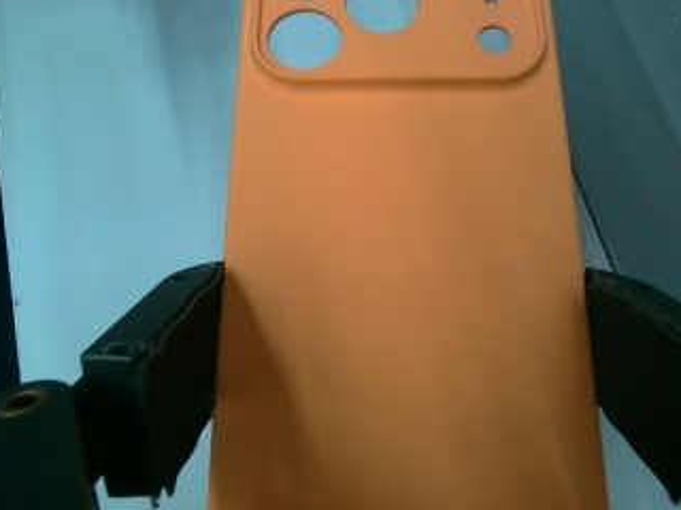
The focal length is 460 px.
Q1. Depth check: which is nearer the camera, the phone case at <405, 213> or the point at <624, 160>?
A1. the phone case at <405, 213>

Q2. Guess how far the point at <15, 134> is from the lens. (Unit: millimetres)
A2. ~196 mm

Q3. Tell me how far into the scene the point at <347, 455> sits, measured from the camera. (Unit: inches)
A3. ~3.0 in

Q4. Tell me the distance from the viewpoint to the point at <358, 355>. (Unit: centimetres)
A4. ~8.0 cm

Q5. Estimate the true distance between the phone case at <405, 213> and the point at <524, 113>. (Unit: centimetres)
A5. ~3.0 cm

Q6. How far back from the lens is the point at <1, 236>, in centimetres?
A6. ~29.0 cm

